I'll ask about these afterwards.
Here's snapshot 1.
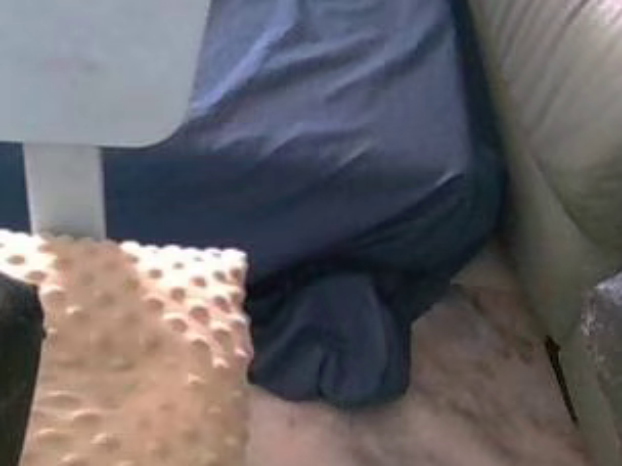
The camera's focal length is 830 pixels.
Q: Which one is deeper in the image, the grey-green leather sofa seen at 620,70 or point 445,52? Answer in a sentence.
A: Of the pair point 445,52 and the grey-green leather sofa seen at 620,70, the one farther out is point 445,52.
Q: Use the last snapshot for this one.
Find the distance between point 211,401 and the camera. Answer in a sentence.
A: The z-distance from the camera to point 211,401 is 45.4 cm.
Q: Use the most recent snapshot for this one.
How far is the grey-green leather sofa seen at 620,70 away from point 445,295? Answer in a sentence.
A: The direct distance between the grey-green leather sofa seen at 620,70 and point 445,295 works out to 41.4 cm.
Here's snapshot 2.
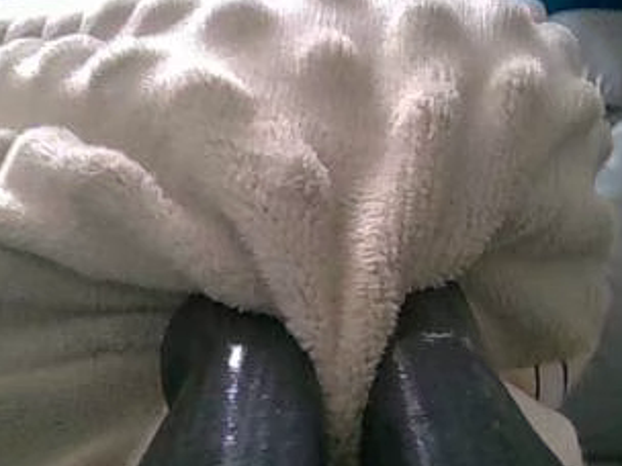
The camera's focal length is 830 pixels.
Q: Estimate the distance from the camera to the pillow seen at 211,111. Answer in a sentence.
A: The pillow seen at 211,111 lies at roughly 9.0 cm from the camera.
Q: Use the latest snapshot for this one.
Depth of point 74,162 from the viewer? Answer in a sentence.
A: Measured from the camera, point 74,162 is 9.2 cm away.
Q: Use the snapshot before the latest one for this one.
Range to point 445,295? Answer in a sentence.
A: Point 445,295 is at a depth of 105.6 cm.
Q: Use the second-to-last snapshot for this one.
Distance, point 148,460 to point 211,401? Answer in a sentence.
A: Between point 148,460 and point 211,401, the distance is 4.9 cm.
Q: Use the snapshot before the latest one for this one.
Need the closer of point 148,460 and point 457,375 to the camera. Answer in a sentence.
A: Looking at point 148,460 and point 457,375, what sits nearer the lens is point 148,460.
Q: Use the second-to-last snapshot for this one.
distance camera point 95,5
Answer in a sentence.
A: The estimated depth of point 95,5 from the camera is 44.4 cm.
